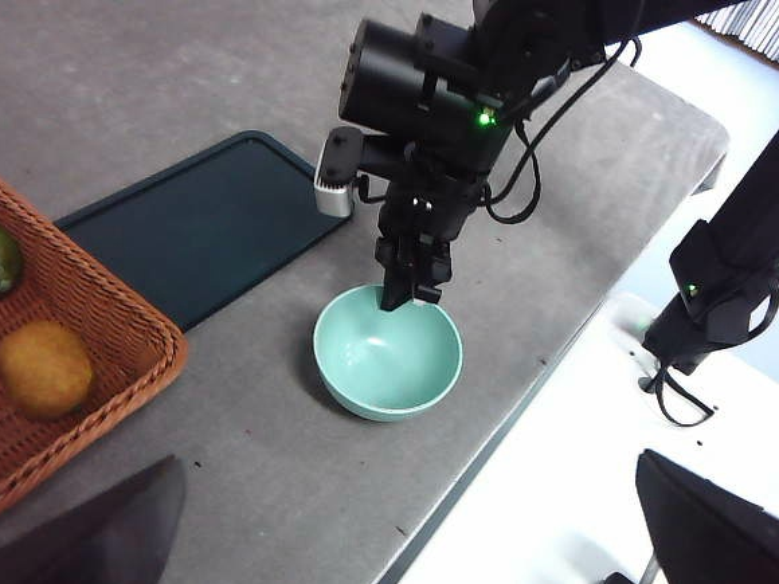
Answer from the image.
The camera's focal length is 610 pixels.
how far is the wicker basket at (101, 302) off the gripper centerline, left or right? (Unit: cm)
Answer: Left: 23.5 cm
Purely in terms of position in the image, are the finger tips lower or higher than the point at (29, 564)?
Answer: Higher
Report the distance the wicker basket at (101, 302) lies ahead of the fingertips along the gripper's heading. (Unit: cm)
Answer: 33.0 cm
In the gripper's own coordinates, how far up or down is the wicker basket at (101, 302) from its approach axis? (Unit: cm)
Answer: Down: 7.5 cm
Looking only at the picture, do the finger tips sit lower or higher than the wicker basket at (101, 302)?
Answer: Lower
